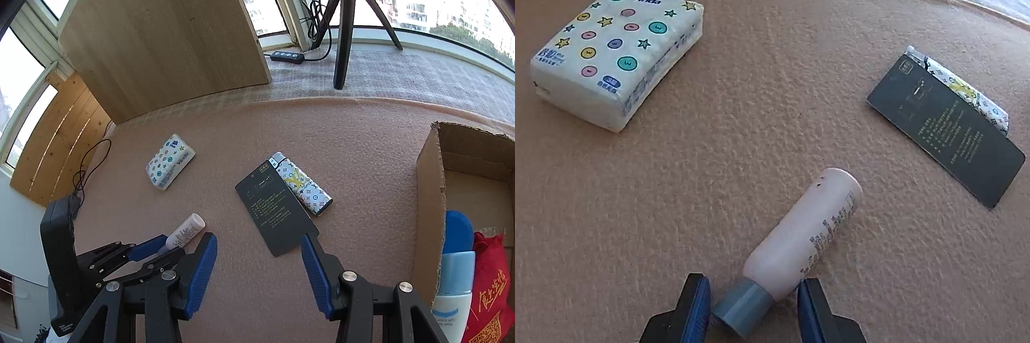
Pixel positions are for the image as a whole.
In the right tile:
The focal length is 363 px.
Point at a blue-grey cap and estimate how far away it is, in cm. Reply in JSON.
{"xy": [743, 310], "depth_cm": 11.3}
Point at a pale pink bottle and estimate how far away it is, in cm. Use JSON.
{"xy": [804, 235], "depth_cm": 12.5}
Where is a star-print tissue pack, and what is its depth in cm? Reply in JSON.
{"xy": [616, 54], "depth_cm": 13.5}
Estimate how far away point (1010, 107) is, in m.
0.208
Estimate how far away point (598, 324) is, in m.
0.115
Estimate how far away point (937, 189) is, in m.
0.164
